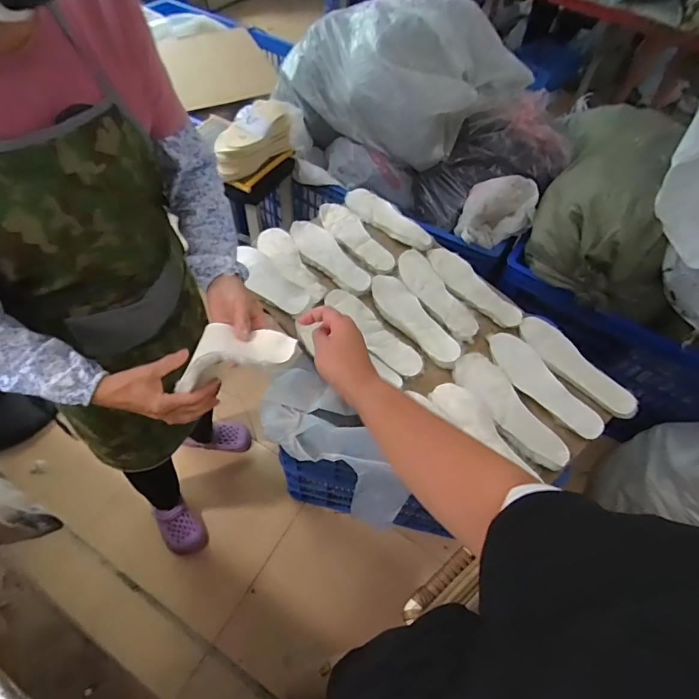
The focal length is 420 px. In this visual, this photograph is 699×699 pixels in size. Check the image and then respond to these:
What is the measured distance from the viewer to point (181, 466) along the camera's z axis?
132.3 cm

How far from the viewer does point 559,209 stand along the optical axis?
108.5cm

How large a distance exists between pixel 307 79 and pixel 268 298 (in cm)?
78.5

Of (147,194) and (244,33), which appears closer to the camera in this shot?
(147,194)

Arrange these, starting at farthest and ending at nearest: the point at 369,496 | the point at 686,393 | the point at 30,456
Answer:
1. the point at 30,456
2. the point at 686,393
3. the point at 369,496

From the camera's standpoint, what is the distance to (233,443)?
4.496 feet

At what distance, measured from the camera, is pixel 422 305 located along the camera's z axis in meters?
0.970

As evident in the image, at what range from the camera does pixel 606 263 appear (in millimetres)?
1013

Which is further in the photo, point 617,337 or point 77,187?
point 617,337

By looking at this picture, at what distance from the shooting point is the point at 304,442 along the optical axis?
0.788 metres

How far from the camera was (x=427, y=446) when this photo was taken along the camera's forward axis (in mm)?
424

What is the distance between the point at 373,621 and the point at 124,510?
2.632 ft

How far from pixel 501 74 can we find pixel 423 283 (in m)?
0.678

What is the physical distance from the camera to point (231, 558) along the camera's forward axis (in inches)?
48.65

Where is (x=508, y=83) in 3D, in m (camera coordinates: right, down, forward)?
(0.445, -0.742, 1.179)

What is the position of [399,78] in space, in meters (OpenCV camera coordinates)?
(0.125, -0.680, 1.062)

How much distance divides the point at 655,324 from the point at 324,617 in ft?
3.828

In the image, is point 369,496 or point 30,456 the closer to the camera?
point 369,496

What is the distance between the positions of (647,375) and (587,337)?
225 millimetres

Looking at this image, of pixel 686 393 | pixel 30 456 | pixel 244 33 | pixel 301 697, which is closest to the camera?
pixel 301 697

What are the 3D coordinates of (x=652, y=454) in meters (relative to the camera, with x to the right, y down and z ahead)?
(0.829, 0.288, 1.156)

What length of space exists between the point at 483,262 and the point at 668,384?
2.070 feet

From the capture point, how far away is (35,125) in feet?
1.460
